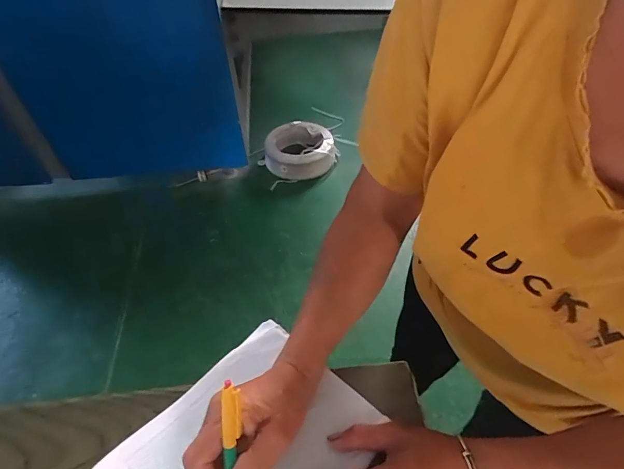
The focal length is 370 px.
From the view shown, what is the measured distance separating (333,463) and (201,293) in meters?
1.19

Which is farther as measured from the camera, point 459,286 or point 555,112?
point 459,286

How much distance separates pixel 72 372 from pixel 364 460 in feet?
4.05

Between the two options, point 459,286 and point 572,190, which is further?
point 459,286

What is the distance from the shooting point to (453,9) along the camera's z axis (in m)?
0.21

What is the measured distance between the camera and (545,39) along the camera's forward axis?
188mm

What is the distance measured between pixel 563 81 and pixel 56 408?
0.48m

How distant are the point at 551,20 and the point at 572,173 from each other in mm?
78

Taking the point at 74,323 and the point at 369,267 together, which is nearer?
the point at 369,267

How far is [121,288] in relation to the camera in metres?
1.51

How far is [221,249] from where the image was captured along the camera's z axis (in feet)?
5.39

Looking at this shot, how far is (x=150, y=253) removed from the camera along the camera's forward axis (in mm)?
1587

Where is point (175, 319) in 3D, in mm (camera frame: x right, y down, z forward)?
(-491, 306, 1346)

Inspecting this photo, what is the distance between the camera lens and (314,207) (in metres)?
1.80

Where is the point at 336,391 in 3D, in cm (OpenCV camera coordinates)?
(2.4, 15.3, 36.3)

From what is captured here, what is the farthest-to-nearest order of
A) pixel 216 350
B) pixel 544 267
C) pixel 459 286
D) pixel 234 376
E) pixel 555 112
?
pixel 216 350, pixel 234 376, pixel 459 286, pixel 544 267, pixel 555 112

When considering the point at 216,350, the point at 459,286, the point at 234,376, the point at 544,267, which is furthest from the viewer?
the point at 216,350

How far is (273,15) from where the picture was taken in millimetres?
1359

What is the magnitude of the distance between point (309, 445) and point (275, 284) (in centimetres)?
114.1

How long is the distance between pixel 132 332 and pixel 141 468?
3.514 ft

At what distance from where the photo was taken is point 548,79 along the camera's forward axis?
19.3 cm

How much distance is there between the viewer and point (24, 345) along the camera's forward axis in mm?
1351

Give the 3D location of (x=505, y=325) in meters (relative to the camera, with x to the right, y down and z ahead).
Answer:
(0.145, 0.068, 0.280)
